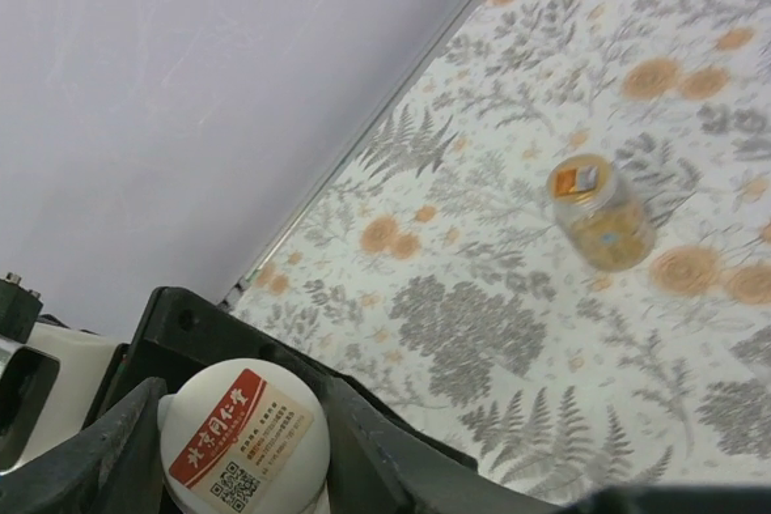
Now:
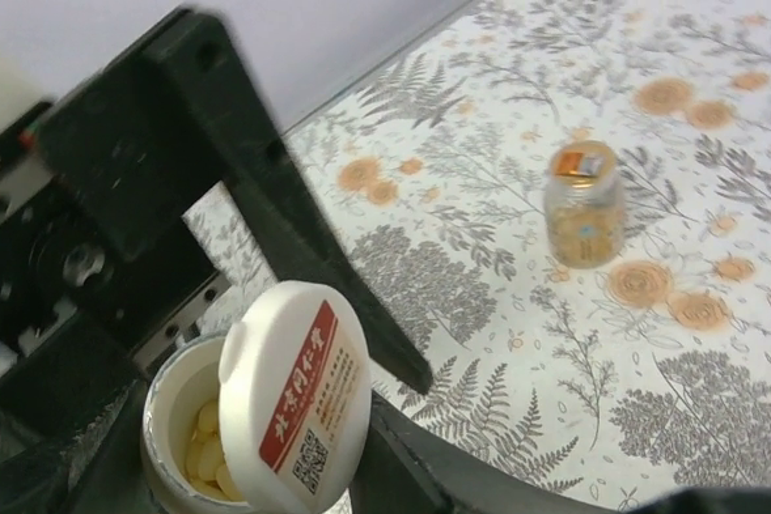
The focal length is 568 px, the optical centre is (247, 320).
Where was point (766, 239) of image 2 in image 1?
out of view
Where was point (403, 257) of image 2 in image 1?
[442, 303]
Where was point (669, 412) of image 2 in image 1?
[760, 399]
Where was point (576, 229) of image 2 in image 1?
[598, 238]
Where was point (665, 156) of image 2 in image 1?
[671, 136]
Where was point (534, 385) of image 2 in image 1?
[608, 401]
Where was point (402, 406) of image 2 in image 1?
[481, 453]
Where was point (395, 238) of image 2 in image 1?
[430, 287]
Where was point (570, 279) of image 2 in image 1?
[611, 284]
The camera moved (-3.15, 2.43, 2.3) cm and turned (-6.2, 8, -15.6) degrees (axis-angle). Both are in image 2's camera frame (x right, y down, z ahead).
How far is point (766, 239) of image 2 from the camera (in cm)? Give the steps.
Match in image 1: out of view, so can't triangulate
Depth by eye ≈ 38.5 cm
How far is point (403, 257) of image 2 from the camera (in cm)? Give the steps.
Match in image 1: (442, 303)
Lens distortion: small
With the camera's turn undone = (442, 303) rotated by (6.2, -8, 15.6) degrees = (364, 285)
Parallax in x = 364 − 403 = -39 px
Pixels from centre = 364 − 247 = 117 px
Depth = (focal length × move right − pixels from centre × move ahead) ÷ parallax = (568 × (-3.15) − 117 × 2.3) ÷ (-39) = (-1789.2 − 269.1) ÷ (-39) = -2058.3 ÷ (-39) = 52.8 cm
